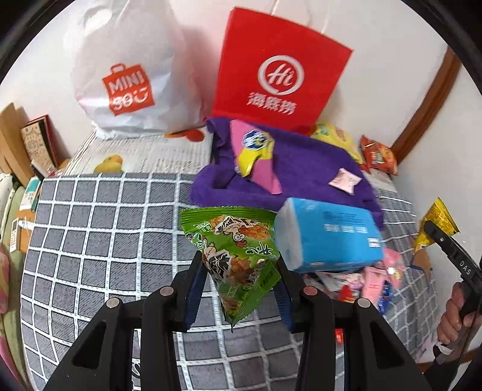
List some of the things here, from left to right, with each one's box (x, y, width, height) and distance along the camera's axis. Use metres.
- purple towel: [190, 117, 193, 112]; 0.355 m
- pink snack packet: [230, 120, 52, 74]; 0.253 m
- blue box: [274, 198, 109, 75]; 0.189 m
- small pink packet: [329, 168, 33, 27]; 0.335 m
- red snack bag: [338, 285, 18, 18]; 0.180 m
- red snack bag: [360, 135, 38, 40]; 0.454 m
- small pink packet: [361, 266, 26, 42]; 0.191 m

